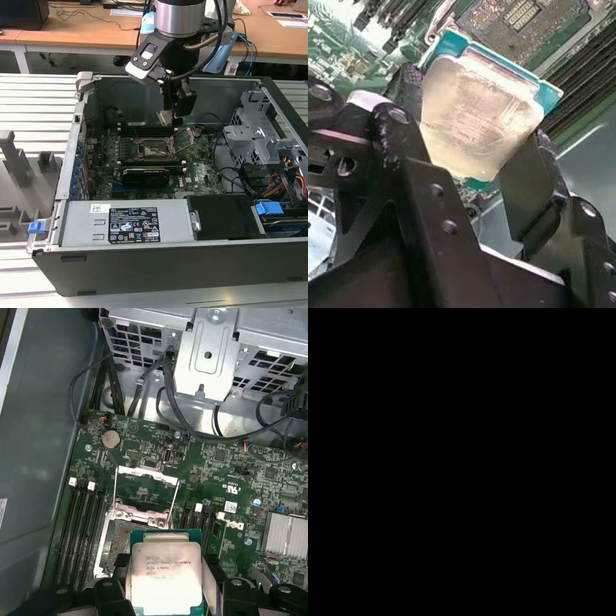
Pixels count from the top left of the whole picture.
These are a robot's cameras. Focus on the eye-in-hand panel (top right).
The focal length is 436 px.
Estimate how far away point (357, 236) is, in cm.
9.7
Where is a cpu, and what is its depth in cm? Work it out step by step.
Pixel: (476, 121)
Edge pixels: (421, 83), (522, 141)
Size in pixels = sqrt((522 - 421)^2 + (141 - 83)^2) = 116 px
Physical size ≈ 4.1 cm
Depth = focal length * physical size / size in pixels = 436 * 4.1 / 116 = 15.4 cm
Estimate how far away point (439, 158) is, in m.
0.157
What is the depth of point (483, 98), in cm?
14.1
